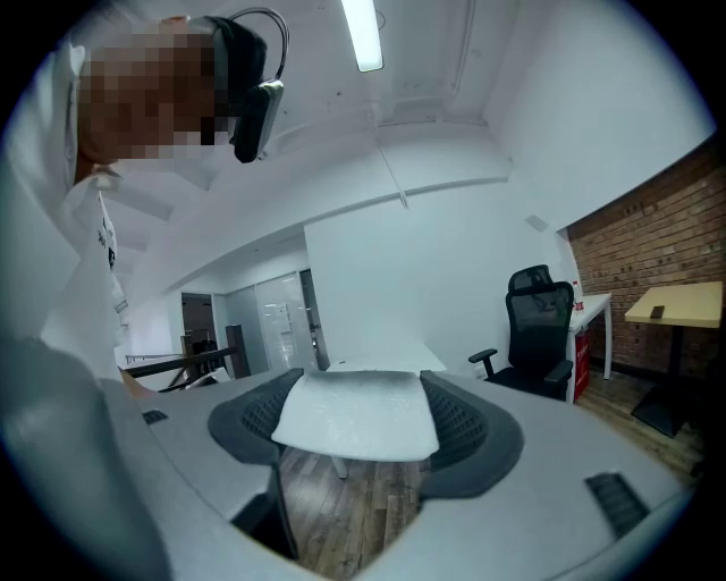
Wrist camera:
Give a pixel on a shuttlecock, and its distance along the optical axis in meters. This image doesn't seem to have a shuttlecock in it.
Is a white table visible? Yes
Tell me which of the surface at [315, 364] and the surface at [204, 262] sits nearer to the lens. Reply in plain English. Comparing how far the surface at [315, 364] and the surface at [204, 262] are from the camera, the nearer is the surface at [204, 262].
